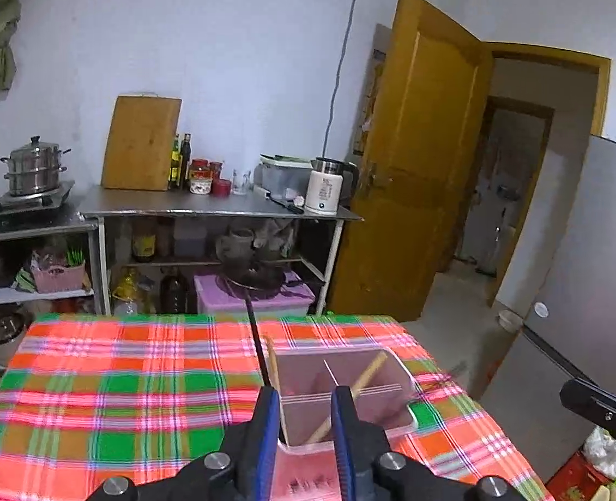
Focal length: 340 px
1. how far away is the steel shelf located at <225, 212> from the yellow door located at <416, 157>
Roughly 1.05 meters.
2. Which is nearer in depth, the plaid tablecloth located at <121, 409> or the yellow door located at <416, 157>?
Looks like the plaid tablecloth.
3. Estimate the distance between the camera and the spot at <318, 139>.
About 1.80 meters.
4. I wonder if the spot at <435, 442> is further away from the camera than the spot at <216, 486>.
Yep
